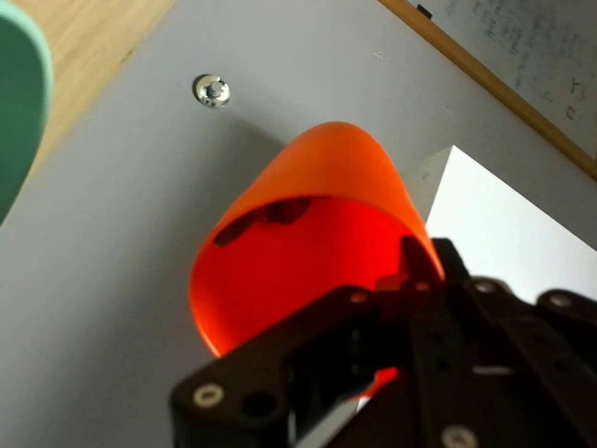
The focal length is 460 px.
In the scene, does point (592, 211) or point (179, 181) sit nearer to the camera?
point (179, 181)

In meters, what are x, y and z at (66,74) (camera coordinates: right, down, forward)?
(-0.194, -0.126, 0.402)

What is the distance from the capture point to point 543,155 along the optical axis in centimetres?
88.7

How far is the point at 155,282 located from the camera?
598mm

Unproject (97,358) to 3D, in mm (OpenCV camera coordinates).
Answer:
(-237, 160, 564)

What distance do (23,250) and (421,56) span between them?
68.9 cm

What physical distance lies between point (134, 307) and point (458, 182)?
1.406 ft

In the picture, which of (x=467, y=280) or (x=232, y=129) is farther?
(x=232, y=129)

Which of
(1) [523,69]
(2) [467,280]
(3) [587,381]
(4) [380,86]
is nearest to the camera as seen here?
(3) [587,381]

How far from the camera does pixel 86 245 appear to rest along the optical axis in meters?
0.579

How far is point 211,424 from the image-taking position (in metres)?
0.081

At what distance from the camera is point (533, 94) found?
89.7 cm

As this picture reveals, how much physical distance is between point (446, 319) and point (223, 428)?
0.053 m

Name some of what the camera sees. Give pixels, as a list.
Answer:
- orange cup [331,168]

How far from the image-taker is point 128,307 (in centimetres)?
58.3

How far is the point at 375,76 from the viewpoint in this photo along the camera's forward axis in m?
0.774

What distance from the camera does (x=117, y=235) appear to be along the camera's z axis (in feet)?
1.942

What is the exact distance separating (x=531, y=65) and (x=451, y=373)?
3.304 feet
